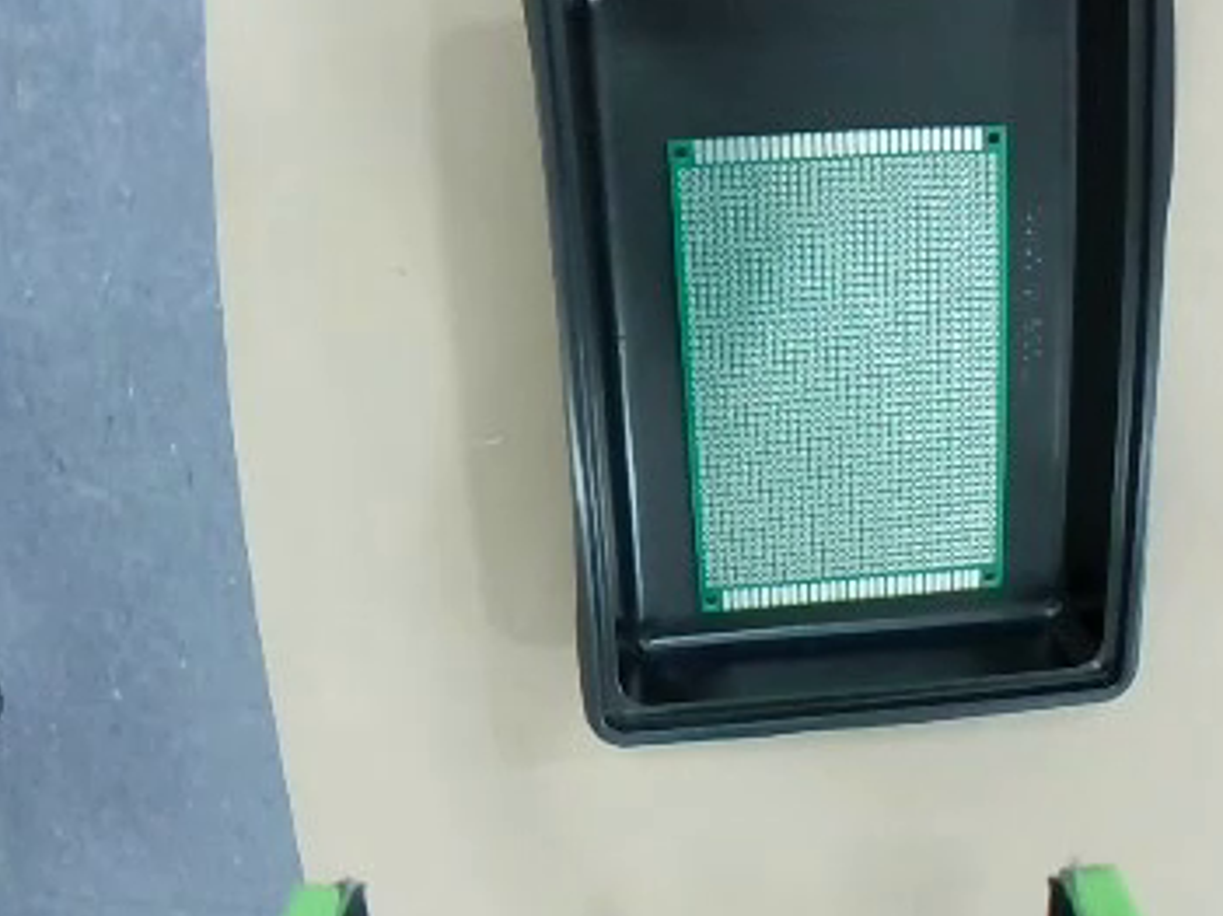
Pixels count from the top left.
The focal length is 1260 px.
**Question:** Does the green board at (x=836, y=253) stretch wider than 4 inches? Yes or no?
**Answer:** no

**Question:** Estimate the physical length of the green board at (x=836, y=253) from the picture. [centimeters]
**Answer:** The longest side of the green board at (x=836, y=253) is approximately 11.8 centimeters.

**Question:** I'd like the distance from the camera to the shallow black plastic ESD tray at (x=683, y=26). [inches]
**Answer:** The range from the camera to the shallow black plastic ESD tray at (x=683, y=26) is 10.5 inches.

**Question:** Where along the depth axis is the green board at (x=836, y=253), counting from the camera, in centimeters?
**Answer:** The green board at (x=836, y=253) sits 29.0 centimeters from the camera.

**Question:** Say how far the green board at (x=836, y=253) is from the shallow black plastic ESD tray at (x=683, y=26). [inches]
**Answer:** From the green board at (x=836, y=253) to the shallow black plastic ESD tray at (x=683, y=26) it is 2.5 inches.

